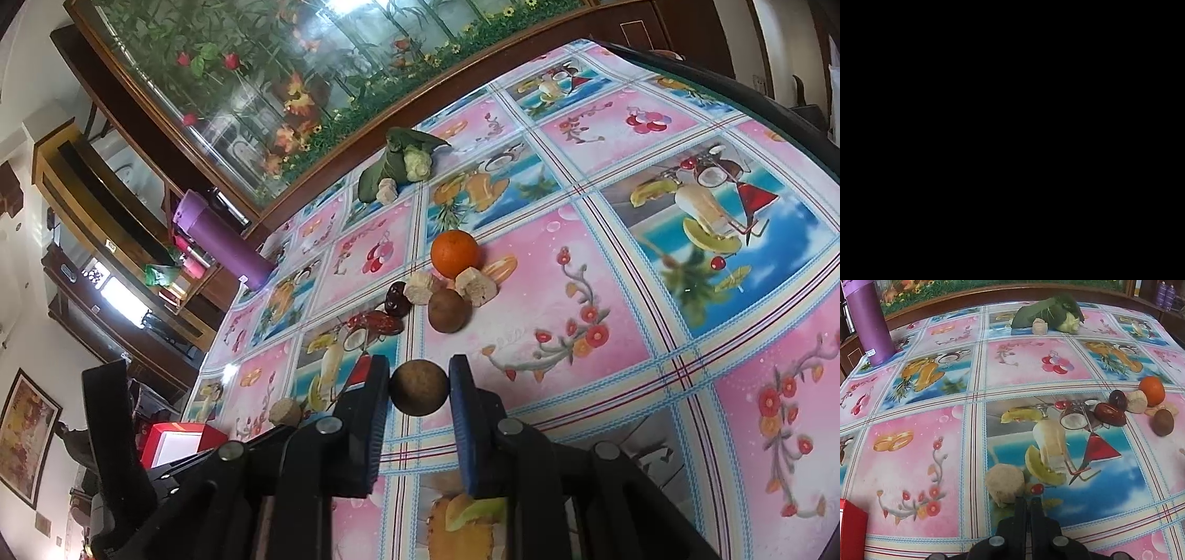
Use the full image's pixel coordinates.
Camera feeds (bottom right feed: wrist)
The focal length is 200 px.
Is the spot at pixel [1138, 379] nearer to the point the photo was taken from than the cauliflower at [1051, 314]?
Yes
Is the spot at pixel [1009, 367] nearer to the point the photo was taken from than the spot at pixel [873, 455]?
No
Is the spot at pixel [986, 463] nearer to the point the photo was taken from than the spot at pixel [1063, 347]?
Yes
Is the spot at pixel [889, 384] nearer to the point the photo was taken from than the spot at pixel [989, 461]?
No
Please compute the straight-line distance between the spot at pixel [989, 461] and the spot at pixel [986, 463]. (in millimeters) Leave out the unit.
3
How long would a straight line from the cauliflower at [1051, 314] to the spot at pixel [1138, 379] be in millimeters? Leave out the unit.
184
